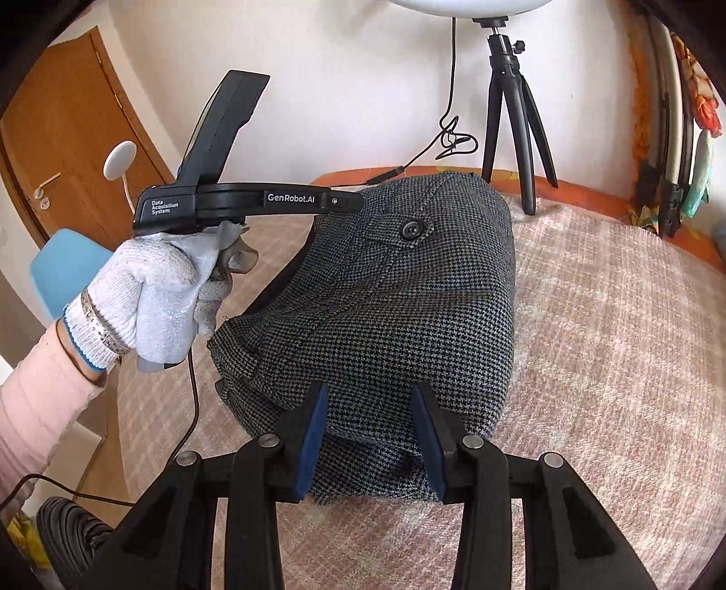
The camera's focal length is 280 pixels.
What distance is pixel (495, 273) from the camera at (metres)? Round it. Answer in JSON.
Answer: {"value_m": 0.15}
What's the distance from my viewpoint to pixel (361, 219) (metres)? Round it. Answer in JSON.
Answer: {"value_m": 0.22}
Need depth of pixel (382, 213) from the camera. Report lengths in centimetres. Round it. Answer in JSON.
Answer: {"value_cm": 21}
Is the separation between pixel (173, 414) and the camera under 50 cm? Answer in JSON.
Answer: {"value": true}
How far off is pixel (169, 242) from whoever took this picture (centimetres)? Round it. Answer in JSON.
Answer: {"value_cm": 13}
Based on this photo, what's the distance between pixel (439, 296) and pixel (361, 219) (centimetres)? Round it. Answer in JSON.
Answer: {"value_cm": 11}
